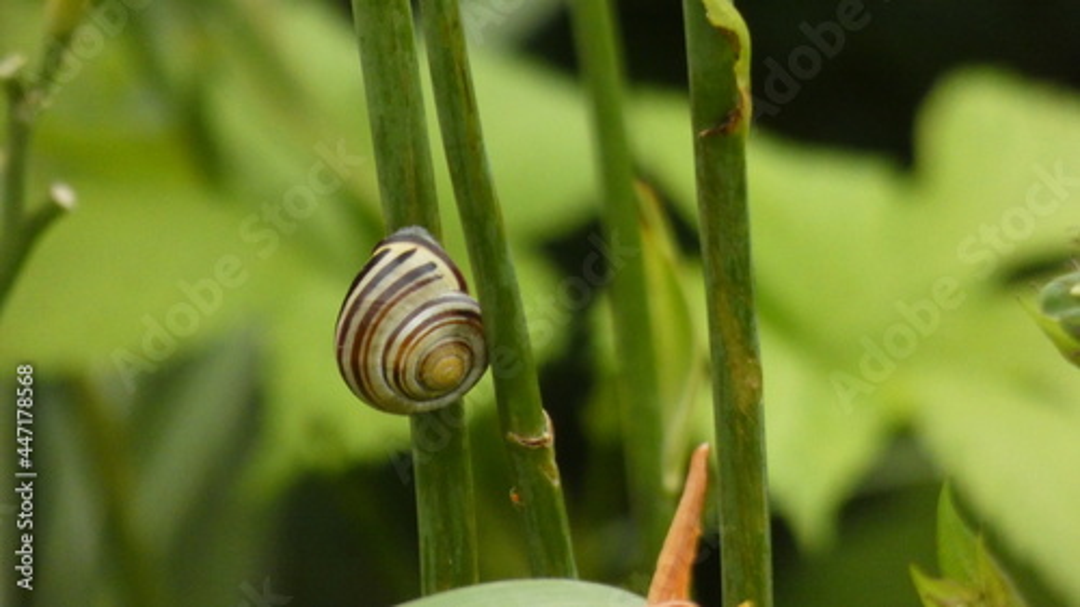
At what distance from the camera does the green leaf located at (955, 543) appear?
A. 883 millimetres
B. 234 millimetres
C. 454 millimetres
B
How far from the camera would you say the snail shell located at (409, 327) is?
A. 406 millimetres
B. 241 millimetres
B
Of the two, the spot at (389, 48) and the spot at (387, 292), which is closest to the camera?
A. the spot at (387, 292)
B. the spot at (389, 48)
B
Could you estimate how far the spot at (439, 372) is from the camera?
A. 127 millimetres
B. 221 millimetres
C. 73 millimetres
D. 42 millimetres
B
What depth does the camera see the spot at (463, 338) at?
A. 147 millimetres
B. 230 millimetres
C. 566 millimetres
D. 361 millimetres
B
